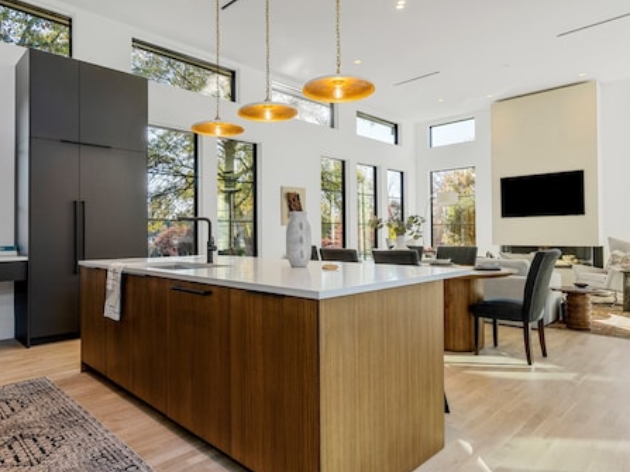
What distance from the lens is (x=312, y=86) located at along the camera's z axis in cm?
263

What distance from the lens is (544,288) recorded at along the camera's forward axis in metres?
3.66

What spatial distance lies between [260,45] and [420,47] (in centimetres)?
221

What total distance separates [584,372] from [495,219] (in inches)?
223

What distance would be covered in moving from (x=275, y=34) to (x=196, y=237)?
2.85 m

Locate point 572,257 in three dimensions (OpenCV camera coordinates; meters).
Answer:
(4.47, 0.36, 7.63)

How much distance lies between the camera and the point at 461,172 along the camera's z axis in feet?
31.1

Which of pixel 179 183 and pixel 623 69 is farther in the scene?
pixel 623 69

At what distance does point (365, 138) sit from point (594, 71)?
12.8ft

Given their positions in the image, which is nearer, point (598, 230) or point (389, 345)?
point (389, 345)

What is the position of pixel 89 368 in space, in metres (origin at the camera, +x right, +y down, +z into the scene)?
(-1.72, 1.01, 3.21)

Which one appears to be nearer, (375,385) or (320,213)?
(375,385)

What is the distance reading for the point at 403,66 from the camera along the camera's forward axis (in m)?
6.59

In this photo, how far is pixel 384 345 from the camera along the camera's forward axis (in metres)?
1.77

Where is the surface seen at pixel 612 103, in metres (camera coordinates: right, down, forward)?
(5.19, -2.33, 7.63)

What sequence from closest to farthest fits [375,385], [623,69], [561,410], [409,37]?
[375,385], [561,410], [409,37], [623,69]

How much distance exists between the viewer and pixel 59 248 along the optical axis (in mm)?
4051

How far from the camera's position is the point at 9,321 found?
421 cm

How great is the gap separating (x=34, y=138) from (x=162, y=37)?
2.37 m

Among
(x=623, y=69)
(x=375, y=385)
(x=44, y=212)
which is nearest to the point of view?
(x=375, y=385)

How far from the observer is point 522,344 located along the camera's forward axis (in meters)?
4.14

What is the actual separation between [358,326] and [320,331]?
0.72 ft

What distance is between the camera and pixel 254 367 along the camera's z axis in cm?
173
